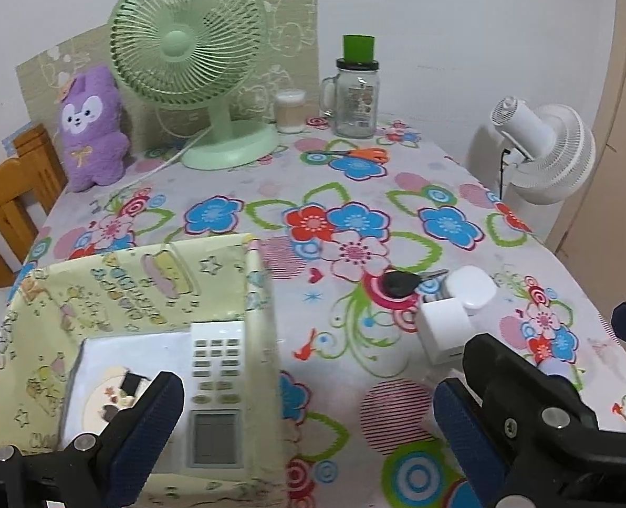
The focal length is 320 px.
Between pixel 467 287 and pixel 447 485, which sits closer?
pixel 447 485

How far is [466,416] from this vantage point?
72mm

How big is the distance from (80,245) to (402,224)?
0.421m

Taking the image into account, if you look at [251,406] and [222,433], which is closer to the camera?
[251,406]

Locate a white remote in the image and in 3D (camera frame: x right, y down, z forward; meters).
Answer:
(217, 406), at (-0.061, 0.097, 0.185)

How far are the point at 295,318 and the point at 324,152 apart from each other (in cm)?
32.0

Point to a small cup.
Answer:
[290,110]

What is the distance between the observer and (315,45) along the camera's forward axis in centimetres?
54.0

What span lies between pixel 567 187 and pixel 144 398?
0.823m

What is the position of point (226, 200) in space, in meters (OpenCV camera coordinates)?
(-0.113, -0.072, 0.409)

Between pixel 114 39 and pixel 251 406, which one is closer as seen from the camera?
pixel 251 406

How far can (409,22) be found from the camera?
0.536 metres

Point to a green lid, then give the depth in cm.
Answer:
(359, 49), 44.5 cm

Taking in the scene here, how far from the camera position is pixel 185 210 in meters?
0.398

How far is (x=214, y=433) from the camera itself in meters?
0.171

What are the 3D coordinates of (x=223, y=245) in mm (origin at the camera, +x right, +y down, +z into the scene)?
(-56, -6, 199)

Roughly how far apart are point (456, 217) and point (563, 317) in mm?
181

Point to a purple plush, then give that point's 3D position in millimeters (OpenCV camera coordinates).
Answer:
[93,128], at (-362, -220, 420)

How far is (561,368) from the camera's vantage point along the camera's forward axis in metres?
0.215

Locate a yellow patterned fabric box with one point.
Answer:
[135, 286]

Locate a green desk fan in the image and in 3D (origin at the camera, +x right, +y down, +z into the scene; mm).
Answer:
(187, 50), at (-146, -249, 310)

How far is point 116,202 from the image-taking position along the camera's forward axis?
43.0 centimetres

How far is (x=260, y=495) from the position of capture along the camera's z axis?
95mm
